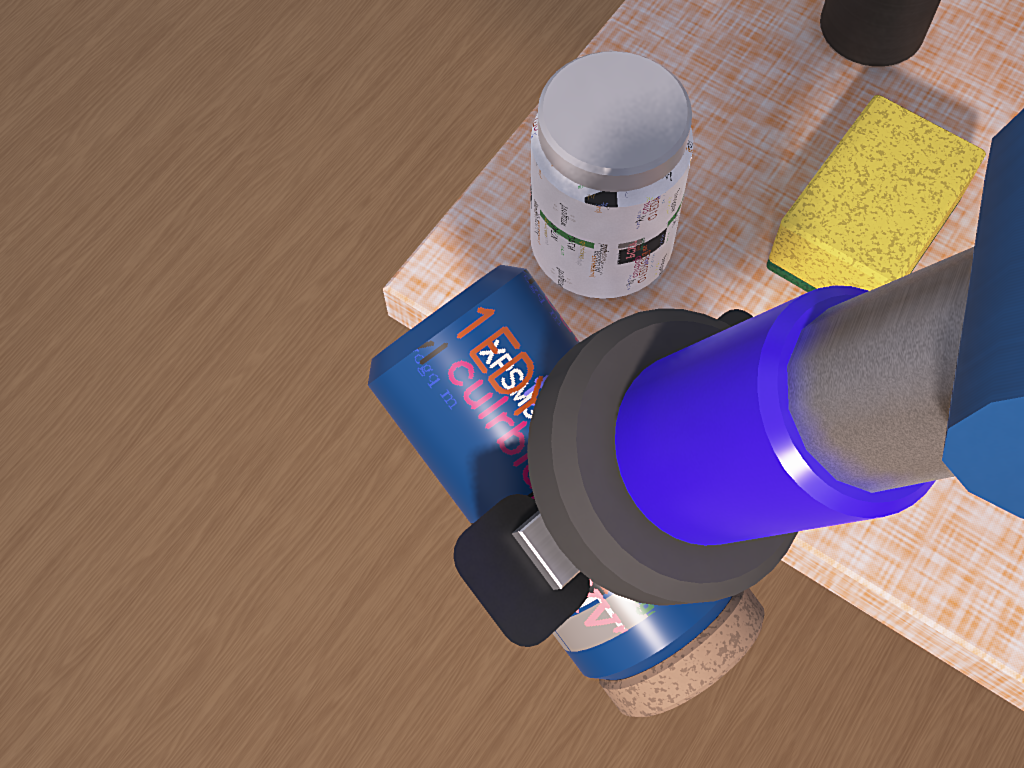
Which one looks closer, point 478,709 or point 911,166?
point 911,166

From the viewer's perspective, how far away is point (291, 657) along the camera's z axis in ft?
4.56

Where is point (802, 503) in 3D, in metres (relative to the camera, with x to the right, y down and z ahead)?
(0.063, 0.026, 0.268)

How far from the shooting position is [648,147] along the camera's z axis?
48.4 centimetres

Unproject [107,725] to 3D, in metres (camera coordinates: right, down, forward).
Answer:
(-0.445, 0.376, 1.359)

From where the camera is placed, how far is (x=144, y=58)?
175.6cm

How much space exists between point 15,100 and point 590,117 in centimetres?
146.2

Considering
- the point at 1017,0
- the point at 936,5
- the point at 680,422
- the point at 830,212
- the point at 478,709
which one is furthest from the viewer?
the point at 478,709

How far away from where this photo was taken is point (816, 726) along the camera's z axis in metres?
1.35

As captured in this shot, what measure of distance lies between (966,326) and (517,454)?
18.9 centimetres

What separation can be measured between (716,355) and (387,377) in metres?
0.13

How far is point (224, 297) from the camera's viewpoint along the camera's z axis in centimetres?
158.8

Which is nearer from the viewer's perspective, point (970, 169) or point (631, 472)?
point (631, 472)

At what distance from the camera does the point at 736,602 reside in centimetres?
39.5

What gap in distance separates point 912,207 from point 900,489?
1.003 feet

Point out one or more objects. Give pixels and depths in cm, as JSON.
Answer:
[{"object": "sponge", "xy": [874, 201], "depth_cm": 54.4}]

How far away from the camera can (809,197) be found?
0.55 meters

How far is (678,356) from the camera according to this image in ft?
1.02
